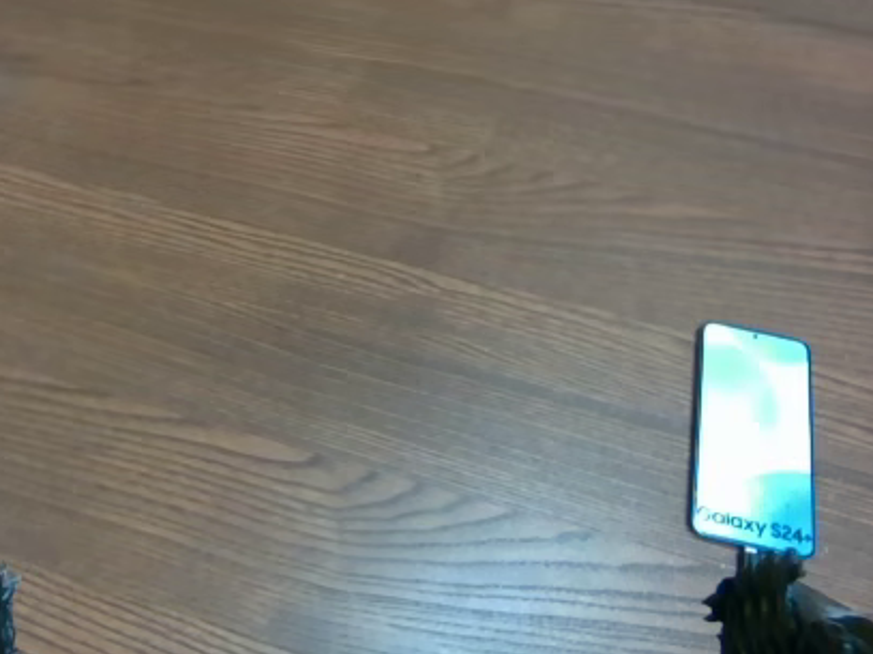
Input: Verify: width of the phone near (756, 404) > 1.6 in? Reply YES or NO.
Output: YES
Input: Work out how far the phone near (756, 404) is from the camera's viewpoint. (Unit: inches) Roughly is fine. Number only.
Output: 19
